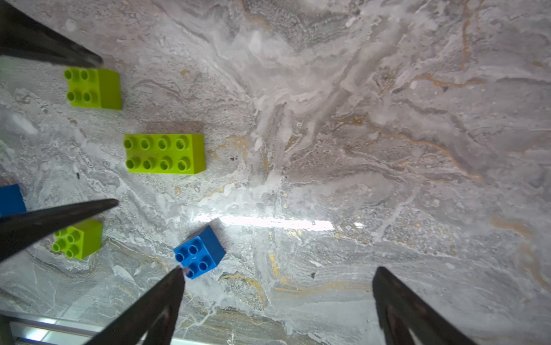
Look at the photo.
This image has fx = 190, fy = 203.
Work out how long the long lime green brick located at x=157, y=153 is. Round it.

approx. 0.07 metres

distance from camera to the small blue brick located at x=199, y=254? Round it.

approx. 0.17 metres

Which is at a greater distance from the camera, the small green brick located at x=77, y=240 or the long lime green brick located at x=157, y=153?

the small green brick

